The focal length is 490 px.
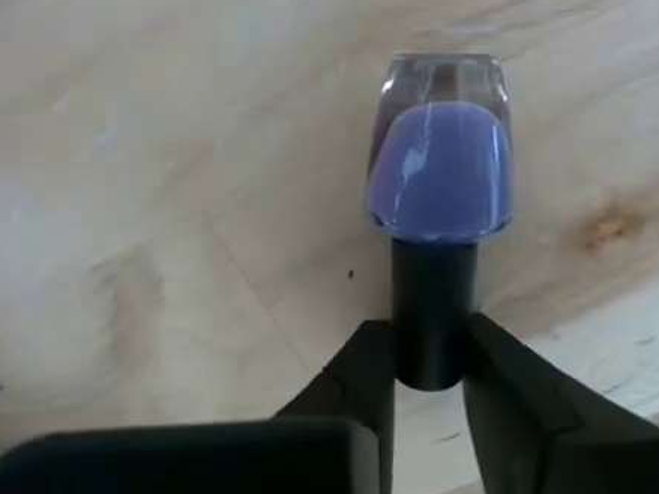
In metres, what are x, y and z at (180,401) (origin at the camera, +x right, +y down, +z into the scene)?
(-0.032, 0.034, 0.111)

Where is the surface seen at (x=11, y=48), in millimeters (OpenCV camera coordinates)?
(-53, -33, 87)

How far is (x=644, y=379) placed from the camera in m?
0.098

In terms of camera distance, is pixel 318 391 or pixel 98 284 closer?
pixel 318 391

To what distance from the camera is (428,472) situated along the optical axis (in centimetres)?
11.2

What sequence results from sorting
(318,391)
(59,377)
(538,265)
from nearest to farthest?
1. (318,391)
2. (538,265)
3. (59,377)

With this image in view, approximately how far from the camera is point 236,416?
11.1 centimetres

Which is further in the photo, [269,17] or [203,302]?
[203,302]

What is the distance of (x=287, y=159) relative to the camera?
0.089 metres

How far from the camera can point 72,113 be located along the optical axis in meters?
0.090

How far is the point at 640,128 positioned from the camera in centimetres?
8.0

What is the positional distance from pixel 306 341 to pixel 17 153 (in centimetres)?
6.3

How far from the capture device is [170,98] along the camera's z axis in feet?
0.285

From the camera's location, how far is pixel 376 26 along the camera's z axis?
3.11 inches

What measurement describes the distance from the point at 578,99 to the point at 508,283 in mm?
36

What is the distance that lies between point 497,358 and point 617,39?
0.187 ft

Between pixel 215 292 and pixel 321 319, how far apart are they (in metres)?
0.022

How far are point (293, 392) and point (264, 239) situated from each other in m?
0.036

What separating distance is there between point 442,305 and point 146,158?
59 millimetres

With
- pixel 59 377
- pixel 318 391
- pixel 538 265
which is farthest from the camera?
pixel 59 377

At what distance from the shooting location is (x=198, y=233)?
3.77 inches

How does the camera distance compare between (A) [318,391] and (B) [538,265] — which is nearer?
(A) [318,391]

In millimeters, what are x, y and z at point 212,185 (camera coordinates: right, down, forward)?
(-21, -11, 92)
